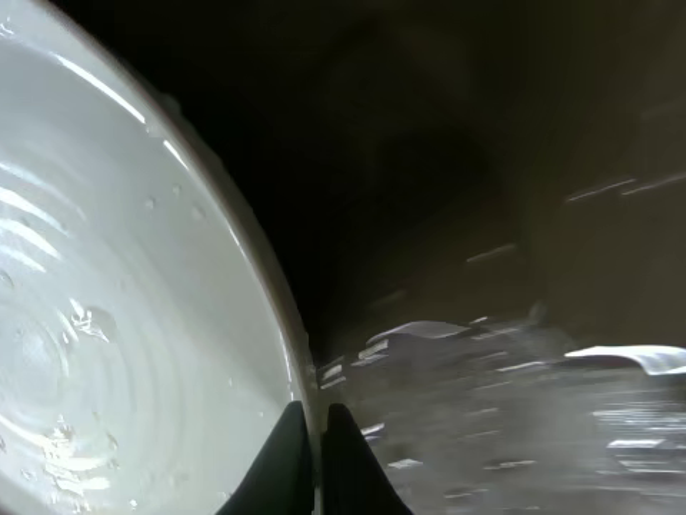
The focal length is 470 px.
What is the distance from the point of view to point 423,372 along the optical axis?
10.7 cm

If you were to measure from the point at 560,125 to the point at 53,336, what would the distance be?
0.138m

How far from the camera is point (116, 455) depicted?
0.136 metres

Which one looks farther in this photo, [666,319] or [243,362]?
[243,362]

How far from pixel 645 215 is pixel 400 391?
6.2 cm

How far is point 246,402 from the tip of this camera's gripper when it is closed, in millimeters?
26

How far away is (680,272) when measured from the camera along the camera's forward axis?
82mm

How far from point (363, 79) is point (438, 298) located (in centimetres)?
4.6

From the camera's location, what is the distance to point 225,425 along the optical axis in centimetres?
11.7

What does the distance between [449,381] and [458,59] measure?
67 mm

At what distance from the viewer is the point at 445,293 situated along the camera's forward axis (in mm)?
97

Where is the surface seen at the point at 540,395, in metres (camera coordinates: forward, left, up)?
(0.100, -0.042, -0.029)

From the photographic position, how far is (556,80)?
0.248 ft

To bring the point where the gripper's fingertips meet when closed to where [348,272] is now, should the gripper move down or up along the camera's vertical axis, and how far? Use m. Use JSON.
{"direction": "up", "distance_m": 0.031}

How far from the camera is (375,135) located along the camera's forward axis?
8.8 cm

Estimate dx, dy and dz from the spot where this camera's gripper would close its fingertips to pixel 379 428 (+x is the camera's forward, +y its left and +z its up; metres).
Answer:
(0.023, -0.015, -0.009)

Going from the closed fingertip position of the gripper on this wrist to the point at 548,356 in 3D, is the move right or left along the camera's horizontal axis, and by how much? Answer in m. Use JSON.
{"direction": "right", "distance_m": 0.047}

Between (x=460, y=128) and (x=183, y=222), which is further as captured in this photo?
(x=183, y=222)

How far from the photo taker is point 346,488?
0.061 m

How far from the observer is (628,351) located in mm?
91

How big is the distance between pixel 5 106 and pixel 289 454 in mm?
107

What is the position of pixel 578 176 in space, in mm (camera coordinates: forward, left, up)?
(81, -40, 14)

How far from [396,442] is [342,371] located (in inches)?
0.94

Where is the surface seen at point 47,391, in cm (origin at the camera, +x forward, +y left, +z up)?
(13.8, 9.2, -4.1)
